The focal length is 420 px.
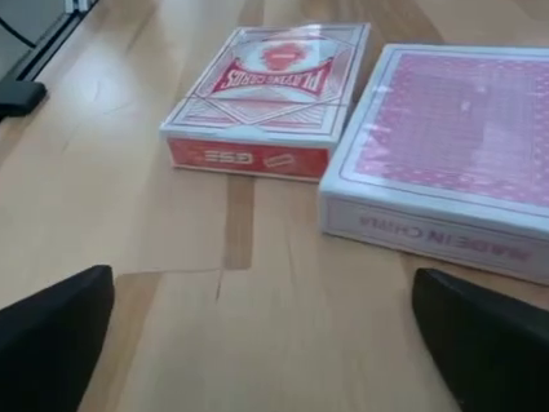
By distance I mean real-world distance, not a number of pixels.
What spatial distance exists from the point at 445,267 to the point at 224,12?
0.23 m

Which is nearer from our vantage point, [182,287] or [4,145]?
[182,287]

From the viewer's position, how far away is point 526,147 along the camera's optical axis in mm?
125

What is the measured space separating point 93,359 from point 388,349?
0.07 meters

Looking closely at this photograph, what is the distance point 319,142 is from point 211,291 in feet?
0.20

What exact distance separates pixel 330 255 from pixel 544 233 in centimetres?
5.3

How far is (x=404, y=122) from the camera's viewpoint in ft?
0.45

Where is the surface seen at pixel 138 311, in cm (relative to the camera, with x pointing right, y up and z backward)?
(-4.0, -3.1, -12.1)

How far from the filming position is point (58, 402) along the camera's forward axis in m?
0.08

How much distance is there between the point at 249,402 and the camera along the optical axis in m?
0.10

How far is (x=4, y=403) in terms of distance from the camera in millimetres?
59

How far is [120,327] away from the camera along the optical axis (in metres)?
0.12

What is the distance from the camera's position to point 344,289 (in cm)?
12.0

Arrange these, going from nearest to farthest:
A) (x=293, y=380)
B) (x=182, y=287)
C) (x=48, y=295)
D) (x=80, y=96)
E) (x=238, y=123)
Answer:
(x=48, y=295), (x=293, y=380), (x=182, y=287), (x=238, y=123), (x=80, y=96)

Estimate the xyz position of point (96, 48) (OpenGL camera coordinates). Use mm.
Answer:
(-117, 104, -266)

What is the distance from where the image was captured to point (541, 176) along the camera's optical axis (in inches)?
4.60

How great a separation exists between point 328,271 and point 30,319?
8.0 centimetres

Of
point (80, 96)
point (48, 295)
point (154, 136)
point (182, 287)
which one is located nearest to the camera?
point (48, 295)

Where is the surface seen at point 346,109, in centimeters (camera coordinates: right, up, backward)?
(2.5, 3.4, -15.3)

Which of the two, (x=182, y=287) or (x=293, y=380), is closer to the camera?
(x=293, y=380)

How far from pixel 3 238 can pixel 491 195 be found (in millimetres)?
162

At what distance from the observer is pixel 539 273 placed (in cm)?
11.5

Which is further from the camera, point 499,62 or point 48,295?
point 499,62
